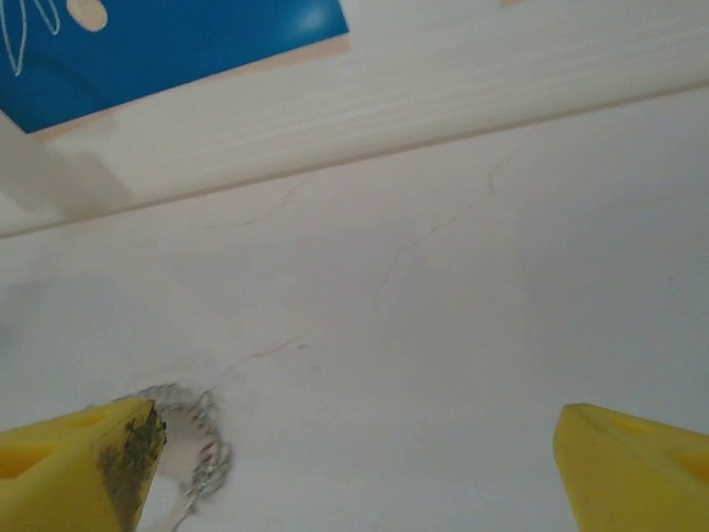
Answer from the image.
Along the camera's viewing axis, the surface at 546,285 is 12.4 in out.
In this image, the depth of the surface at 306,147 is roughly 19.4 in.
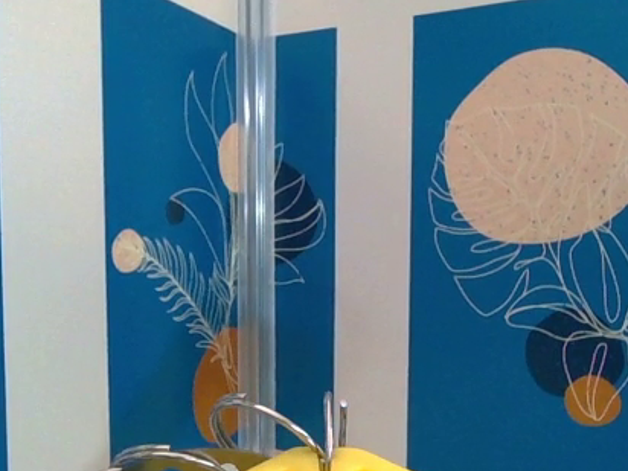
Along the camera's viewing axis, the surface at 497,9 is 29.4 in out.
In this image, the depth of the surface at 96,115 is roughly 25.5 in.
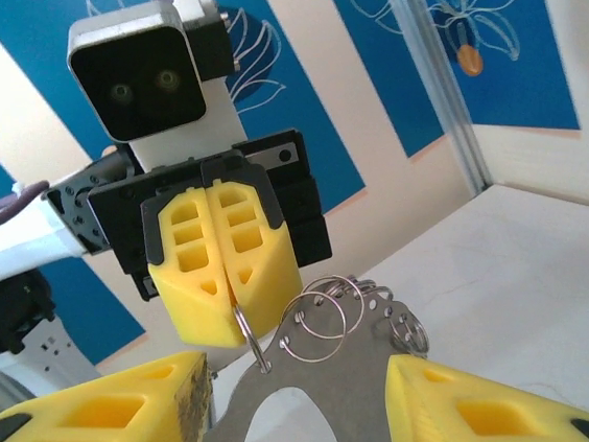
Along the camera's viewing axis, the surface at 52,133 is 27.1 in out.
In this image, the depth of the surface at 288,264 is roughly 5.6 in.
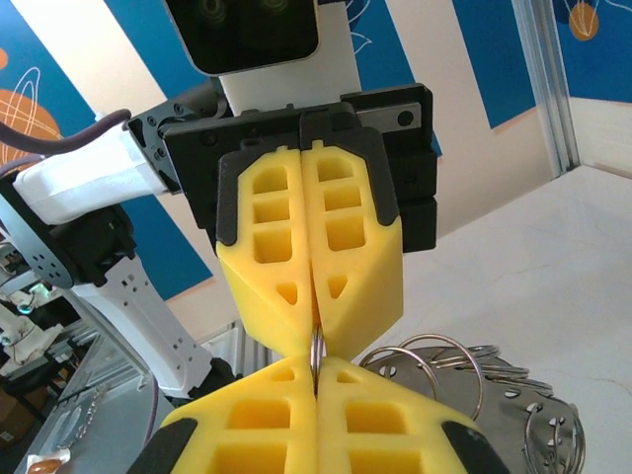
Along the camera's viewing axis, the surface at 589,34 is 24.4 in out.
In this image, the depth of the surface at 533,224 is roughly 26.8 in.
